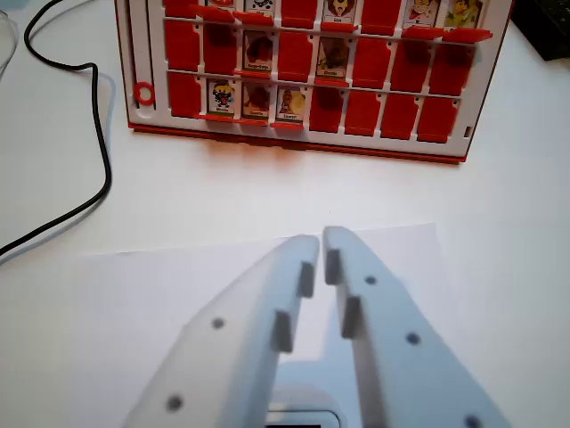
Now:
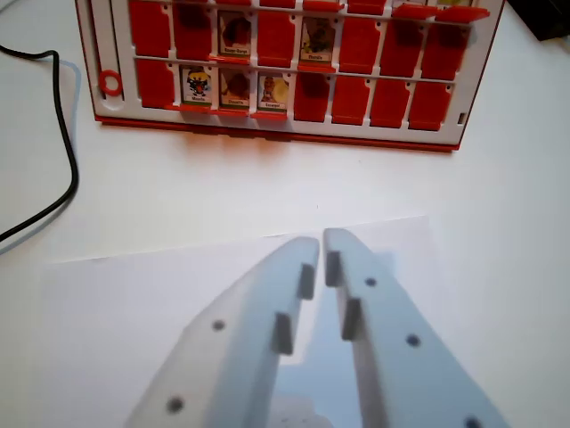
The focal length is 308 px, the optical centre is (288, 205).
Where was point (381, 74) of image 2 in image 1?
[391, 89]
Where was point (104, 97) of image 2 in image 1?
[138, 106]
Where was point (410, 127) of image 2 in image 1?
[418, 139]
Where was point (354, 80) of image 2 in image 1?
[366, 94]
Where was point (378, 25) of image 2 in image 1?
[389, 44]
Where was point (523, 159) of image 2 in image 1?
[528, 171]
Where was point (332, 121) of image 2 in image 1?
[345, 132]
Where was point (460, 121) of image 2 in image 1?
[466, 134]
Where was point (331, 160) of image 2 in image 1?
[343, 168]
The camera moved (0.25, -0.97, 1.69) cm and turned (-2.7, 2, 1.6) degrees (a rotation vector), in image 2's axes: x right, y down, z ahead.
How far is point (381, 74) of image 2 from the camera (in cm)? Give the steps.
Match in image 1: (391, 89)
Lens distortion: small
Without the rotation = (391, 89) rotated by (2.7, -2, -1.6) degrees = (378, 71)
Shift in x = 378 - 381 = -3 px, too small to triangulate
Depth by eye: about 23.7 cm
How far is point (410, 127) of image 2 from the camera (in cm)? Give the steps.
Match in image 1: (418, 139)
Lens distortion: small
Without the rotation = (418, 139) rotated by (2.7, -2, -1.6) degrees = (405, 121)
Shift in y = 121 - 127 = -6 px, too small to triangulate
Depth by eye: about 25.6 cm
